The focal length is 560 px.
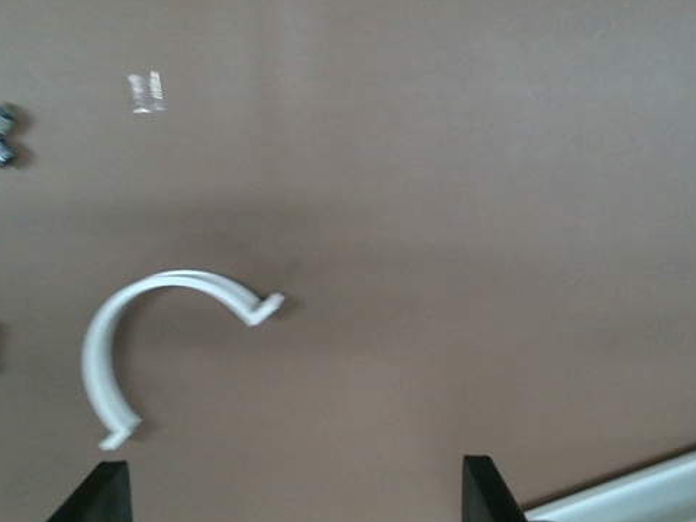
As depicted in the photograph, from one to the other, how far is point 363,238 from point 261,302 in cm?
9.8

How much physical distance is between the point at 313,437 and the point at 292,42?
32.0cm

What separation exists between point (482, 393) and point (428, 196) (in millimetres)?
169

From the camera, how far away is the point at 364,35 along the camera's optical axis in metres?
0.412

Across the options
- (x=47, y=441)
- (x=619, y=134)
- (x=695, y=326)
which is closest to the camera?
(x=619, y=134)

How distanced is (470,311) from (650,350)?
0.481ft

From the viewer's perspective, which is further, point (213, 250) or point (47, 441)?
point (47, 441)

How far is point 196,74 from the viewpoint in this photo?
0.423 metres

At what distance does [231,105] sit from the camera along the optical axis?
427 millimetres

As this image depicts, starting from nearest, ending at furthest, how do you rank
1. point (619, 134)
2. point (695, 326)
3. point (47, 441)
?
point (619, 134) → point (695, 326) → point (47, 441)

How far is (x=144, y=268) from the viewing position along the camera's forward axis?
0.458 meters

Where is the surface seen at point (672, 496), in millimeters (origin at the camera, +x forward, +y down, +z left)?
(453, 188, -259)

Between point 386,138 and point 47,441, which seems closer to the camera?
point 386,138

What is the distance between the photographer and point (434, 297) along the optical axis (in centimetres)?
45.1

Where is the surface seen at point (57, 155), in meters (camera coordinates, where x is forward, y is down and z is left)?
(0.441, -0.084, 0.233)

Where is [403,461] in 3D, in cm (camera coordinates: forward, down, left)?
(48.2, 17.2, -4.8)

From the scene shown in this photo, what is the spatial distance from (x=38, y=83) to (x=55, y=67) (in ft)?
0.064

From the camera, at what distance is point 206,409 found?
0.481 metres

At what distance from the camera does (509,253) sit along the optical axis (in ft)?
1.445

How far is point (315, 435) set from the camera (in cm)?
48.1

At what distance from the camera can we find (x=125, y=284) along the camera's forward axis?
0.461m

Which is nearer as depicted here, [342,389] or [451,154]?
[451,154]

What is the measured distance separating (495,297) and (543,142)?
4.89 inches
